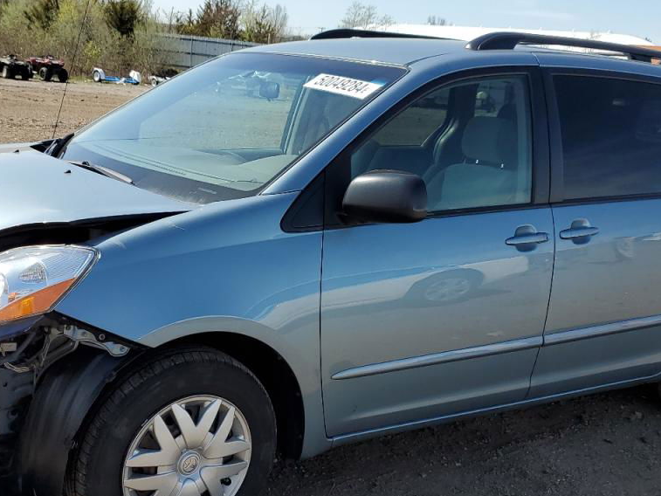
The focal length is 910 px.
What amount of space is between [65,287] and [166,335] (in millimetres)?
371

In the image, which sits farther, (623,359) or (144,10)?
(144,10)

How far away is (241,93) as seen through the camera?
172 inches

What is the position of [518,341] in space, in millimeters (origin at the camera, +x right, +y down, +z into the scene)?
(828, 411, 4052)

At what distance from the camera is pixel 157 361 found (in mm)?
3114

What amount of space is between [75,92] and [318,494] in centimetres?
3281

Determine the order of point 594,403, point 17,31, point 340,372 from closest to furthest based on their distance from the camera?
1. point 340,372
2. point 594,403
3. point 17,31

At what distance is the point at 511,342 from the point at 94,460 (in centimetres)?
190

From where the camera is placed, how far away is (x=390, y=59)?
13.4 feet

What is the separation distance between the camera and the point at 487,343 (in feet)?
13.0

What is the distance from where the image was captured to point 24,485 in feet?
9.91

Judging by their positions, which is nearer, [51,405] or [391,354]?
[51,405]

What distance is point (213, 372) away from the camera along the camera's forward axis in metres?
3.20

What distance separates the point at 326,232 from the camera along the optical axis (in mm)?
3464

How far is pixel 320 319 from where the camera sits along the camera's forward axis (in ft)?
11.3

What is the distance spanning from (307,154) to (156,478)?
1.36m

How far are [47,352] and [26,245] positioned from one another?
0.40m

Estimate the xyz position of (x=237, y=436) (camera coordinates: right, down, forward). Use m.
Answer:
(-0.34, 0.70, 3.35)

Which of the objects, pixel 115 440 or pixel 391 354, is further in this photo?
pixel 391 354

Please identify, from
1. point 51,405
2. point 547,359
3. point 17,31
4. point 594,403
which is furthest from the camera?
point 17,31

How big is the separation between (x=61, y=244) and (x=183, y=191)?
24.0 inches

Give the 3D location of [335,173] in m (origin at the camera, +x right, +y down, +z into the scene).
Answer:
(0.02, -0.29, 3.53)

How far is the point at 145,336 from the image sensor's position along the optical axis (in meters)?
3.02
